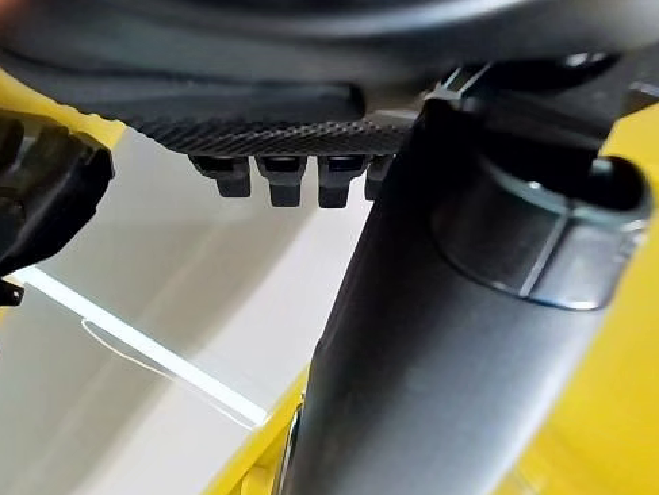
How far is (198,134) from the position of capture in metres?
0.083

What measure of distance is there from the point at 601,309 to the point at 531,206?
0.068 feet

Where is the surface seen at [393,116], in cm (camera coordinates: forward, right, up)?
(7.9, 1.2, 2.5)

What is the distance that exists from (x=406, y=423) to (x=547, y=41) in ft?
0.199

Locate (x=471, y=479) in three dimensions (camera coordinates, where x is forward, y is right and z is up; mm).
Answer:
(73, 24, -40)

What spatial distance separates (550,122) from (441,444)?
0.053m

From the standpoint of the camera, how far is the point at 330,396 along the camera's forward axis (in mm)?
79

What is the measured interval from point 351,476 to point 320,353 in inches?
0.90

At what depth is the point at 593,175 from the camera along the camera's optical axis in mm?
55

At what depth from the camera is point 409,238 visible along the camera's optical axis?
63 mm

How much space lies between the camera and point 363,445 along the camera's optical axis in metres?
0.076

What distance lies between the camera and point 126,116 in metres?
0.066

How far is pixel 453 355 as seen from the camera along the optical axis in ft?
0.209

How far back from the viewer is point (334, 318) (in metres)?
0.078

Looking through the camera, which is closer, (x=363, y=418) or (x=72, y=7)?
(x=72, y=7)

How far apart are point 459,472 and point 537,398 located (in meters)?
0.019

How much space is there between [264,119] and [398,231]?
0.097 feet

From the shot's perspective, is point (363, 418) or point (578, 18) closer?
point (578, 18)

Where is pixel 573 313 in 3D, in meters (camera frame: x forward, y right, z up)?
(0.060, 0.034, -0.009)

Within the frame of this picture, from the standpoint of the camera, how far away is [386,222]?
66mm
